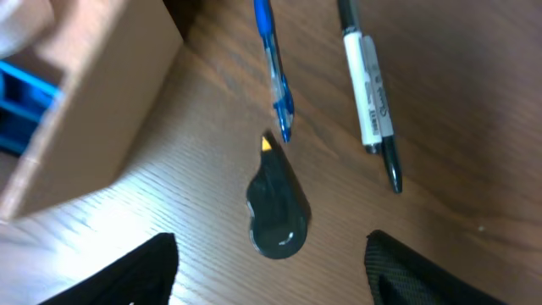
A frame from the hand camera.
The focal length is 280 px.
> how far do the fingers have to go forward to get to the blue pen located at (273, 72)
around 16.4 cm
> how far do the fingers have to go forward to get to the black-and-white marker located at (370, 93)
around 15.2 cm
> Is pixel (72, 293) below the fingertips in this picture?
yes
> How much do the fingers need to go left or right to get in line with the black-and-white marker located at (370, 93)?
right by 8.2 cm
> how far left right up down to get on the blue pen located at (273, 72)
right by 0.3 cm; up by 3.6 cm
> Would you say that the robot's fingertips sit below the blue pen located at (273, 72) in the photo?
yes
